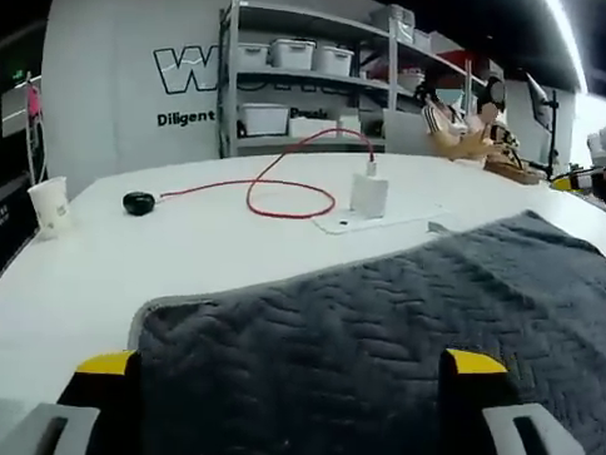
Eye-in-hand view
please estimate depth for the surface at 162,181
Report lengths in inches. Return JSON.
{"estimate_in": 21.8}
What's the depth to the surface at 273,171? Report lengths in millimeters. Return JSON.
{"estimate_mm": 634}
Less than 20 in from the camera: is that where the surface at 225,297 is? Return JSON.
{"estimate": true}
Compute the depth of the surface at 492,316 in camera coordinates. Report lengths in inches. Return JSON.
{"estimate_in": 6.7}
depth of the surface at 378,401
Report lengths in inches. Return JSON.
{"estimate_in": 4.5}
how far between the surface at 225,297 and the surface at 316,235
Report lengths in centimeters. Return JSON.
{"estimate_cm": 15.3}
